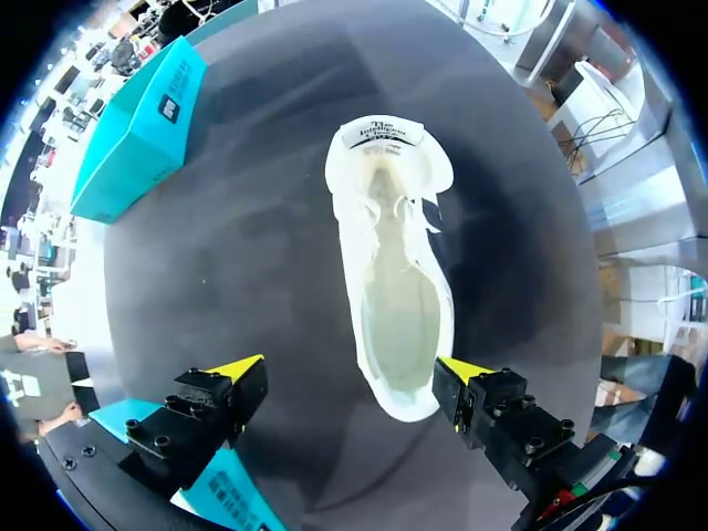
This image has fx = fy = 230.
How far away does the spot at pixel (290, 415) sit from the point where this was shot? (in cm)

25.4 cm

Give me the depth of the spot at pixel (257, 381). (in cm)

8.9 cm

What's the z-distance of the spot at pixel (188, 149) from the camera? (in cm)

30.3 cm

Estimate how far from the lens the spot at pixel (547, 315) is. (in cm)

23.1 cm

In this picture, how far from the camera is the spot at pixel (431, 91)? (in cm)

26.9 cm

